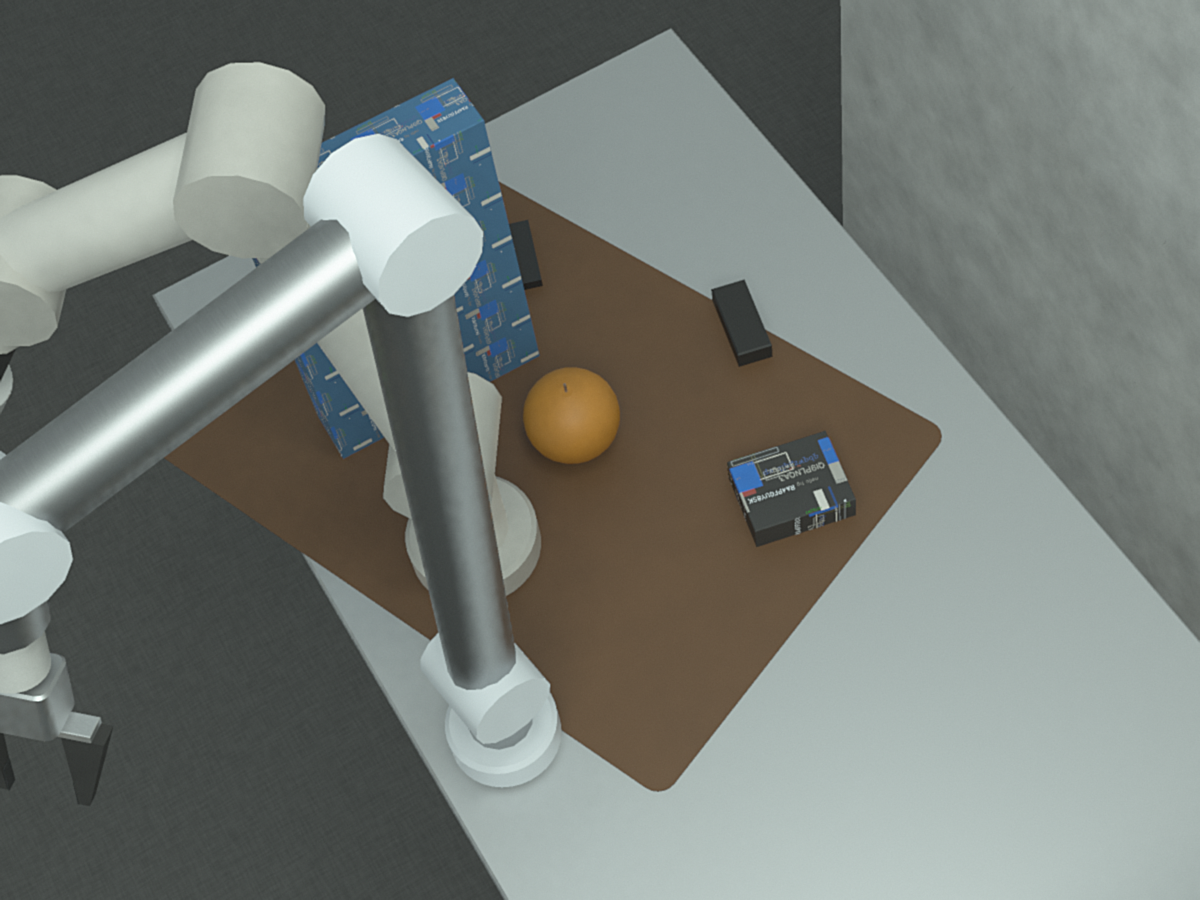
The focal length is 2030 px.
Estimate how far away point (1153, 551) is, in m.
2.120
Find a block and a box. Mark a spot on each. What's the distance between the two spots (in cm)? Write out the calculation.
Block: pixel (741, 323), depth ≈ 178.5 cm
Box: pixel (791, 488), depth ≈ 168.3 cm
Gap across the image ≈ 14.7 cm
Depth gap = 178.5 - 168.3 = 10.2 cm
Distance = √(gap across the image² + depth gap²) = √(14.7² + 10.2²) = 17.9 cm
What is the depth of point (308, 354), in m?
1.647
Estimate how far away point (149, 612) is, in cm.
275.0
